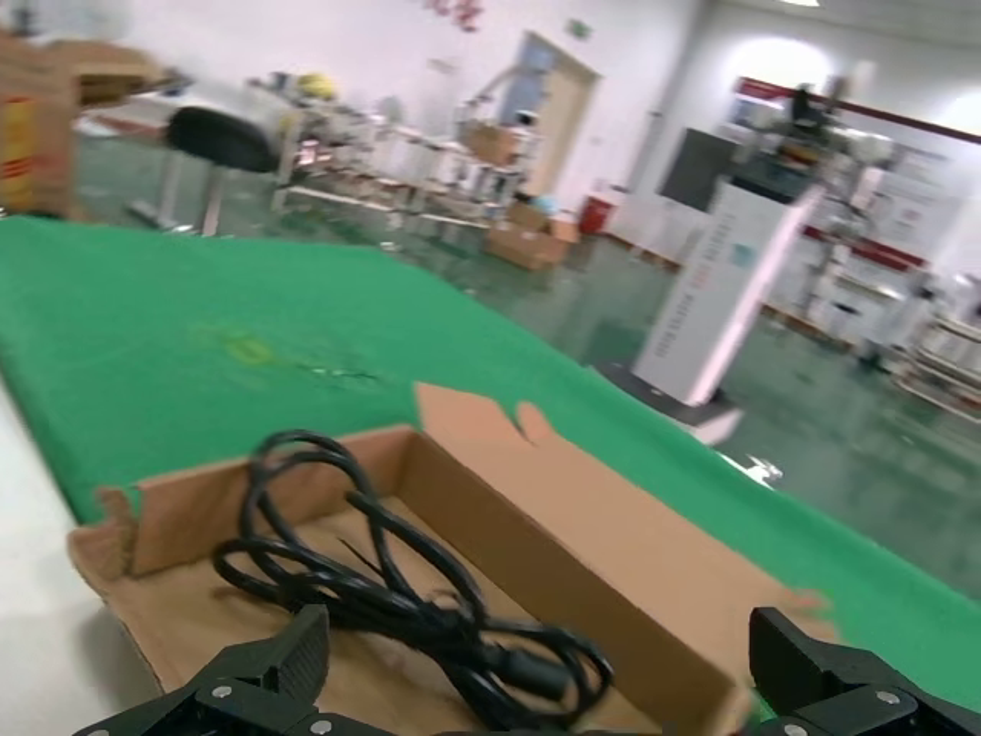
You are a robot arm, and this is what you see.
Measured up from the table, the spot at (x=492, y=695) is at 23 mm.
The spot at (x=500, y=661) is 37 mm above the table.
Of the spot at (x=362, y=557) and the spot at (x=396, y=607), the spot at (x=362, y=557) is lower.
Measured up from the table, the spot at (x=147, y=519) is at 42 mm.
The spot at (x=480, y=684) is 25 mm above the table.
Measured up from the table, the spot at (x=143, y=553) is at 23 mm.
